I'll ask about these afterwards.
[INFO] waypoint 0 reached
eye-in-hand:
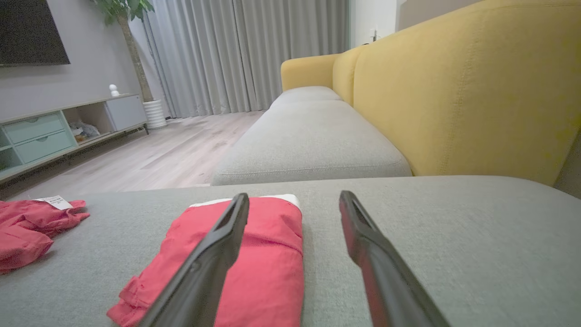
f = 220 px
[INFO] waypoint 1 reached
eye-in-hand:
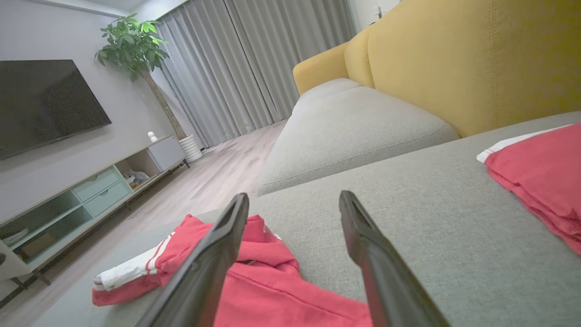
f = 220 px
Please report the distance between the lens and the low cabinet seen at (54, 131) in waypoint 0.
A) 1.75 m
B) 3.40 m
A
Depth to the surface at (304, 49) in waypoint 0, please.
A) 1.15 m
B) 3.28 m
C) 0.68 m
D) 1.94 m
B
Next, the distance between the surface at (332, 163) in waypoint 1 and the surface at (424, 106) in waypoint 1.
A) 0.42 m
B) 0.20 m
A
